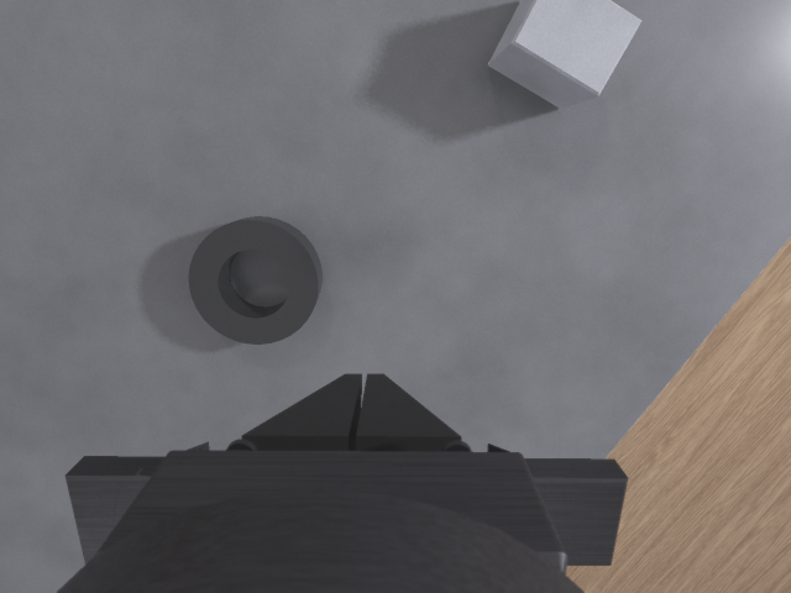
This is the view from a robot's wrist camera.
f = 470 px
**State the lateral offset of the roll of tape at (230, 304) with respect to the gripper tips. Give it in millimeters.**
left by 67

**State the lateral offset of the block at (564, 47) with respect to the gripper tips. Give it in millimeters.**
right by 73

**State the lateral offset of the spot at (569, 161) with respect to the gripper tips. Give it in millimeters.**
right by 93

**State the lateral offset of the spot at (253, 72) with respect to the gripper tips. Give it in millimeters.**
left by 53

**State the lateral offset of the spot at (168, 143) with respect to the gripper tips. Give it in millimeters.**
left by 94

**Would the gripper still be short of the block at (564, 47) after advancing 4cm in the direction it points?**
Yes

